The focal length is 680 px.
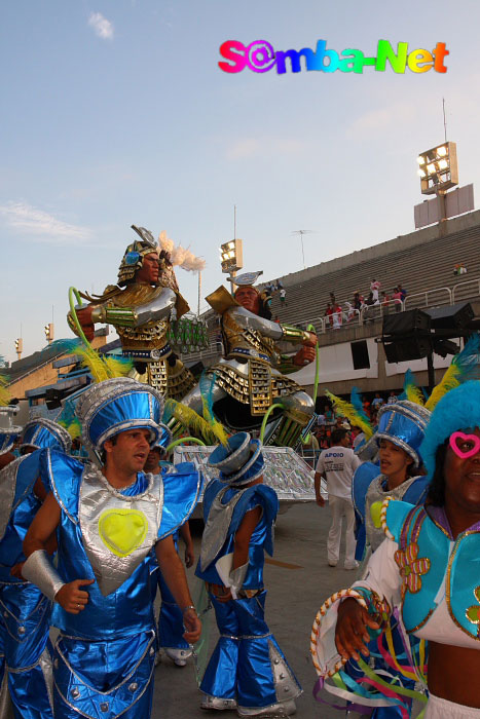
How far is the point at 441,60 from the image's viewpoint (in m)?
17.8

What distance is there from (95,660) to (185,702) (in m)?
1.68

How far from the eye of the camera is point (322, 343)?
68.6 feet

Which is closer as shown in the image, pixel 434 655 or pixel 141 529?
pixel 434 655

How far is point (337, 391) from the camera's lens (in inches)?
809

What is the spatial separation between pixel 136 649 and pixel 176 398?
6.02 meters

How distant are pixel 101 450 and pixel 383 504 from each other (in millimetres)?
1246

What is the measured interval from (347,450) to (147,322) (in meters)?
2.72

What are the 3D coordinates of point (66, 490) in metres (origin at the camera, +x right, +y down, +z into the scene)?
(-0.67, 0.51, 2.61)

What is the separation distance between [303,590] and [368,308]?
15062 mm

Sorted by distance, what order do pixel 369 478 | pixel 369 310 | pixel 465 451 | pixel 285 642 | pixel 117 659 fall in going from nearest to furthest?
pixel 465 451 → pixel 117 659 → pixel 369 478 → pixel 285 642 → pixel 369 310

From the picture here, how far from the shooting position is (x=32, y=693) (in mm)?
3199

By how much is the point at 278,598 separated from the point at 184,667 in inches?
56.4

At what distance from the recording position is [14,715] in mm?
3221

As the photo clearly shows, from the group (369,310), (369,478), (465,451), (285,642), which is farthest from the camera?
(369,310)

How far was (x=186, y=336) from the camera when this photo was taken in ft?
29.9

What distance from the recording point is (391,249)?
99.8 ft

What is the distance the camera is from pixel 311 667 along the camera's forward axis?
14.2ft

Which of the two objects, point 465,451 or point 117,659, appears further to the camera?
point 117,659

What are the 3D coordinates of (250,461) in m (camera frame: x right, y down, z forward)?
(0.06, 0.60, 3.98)

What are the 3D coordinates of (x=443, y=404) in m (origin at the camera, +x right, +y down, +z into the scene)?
(0.63, 0.14, 2.11)

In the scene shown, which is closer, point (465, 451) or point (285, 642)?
point (465, 451)

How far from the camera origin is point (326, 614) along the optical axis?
76.8 inches
